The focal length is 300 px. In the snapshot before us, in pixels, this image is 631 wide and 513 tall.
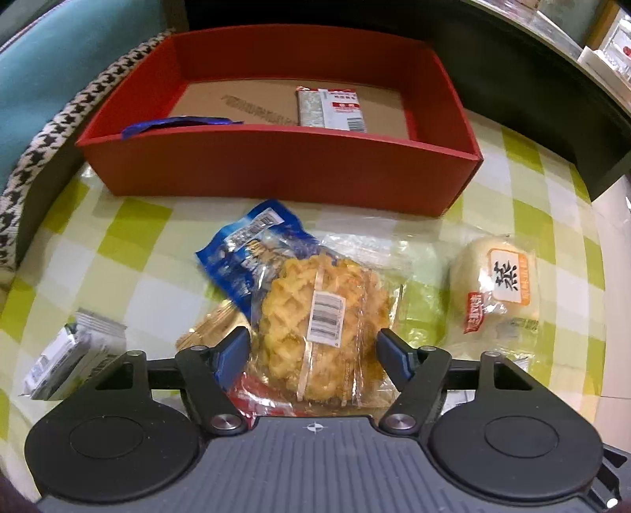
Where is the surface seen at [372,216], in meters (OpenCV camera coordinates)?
(0.042, -0.037, 0.211)

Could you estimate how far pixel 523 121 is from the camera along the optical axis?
25.0cm

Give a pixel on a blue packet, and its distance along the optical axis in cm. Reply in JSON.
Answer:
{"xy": [244, 253], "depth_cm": 18.2}

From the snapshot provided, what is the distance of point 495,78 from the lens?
222 mm

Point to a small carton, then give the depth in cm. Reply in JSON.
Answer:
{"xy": [67, 354], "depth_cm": 11.3}

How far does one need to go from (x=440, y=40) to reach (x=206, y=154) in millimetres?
254

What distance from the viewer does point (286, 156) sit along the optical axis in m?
0.17

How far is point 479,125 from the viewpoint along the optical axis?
0.862ft

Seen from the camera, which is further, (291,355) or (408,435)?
(291,355)

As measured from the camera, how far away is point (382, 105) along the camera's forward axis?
261mm

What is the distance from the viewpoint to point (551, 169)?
0.25m

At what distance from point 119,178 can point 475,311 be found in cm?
26.7

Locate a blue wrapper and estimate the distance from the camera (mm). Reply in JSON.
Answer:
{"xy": [178, 125], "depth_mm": 157}

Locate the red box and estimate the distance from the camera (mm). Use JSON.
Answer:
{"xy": [277, 165], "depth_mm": 176}

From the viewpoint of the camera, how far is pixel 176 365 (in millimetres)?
85

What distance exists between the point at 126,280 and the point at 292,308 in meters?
0.14

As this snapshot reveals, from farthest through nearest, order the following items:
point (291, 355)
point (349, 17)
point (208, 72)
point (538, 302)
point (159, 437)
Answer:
point (208, 72)
point (349, 17)
point (538, 302)
point (291, 355)
point (159, 437)

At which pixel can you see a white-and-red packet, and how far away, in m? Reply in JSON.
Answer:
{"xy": [331, 108], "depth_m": 0.240}

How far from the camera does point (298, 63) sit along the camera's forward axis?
0.854 feet

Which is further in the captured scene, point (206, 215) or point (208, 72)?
point (208, 72)

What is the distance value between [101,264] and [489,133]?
0.39 meters

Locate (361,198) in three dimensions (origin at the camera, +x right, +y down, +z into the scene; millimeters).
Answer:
(33, -48, 202)
